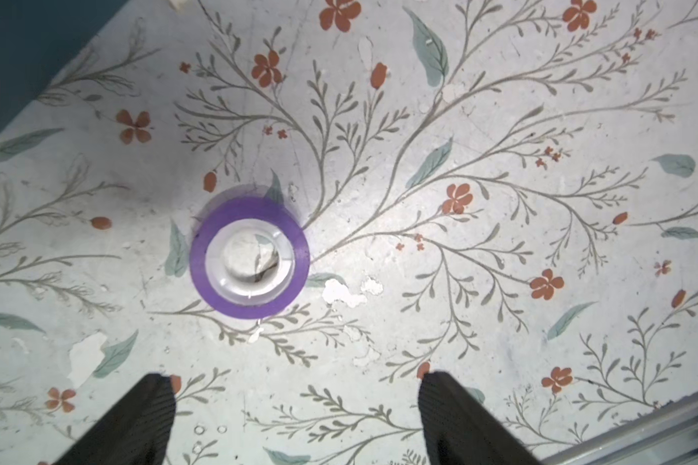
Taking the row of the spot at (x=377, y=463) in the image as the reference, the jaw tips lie above it.
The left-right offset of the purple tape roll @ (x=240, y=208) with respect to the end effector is 3 cm to the left.
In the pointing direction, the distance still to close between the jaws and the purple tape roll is 7 cm.
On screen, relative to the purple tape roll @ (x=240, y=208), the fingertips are lower.
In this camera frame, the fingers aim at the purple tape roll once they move up.
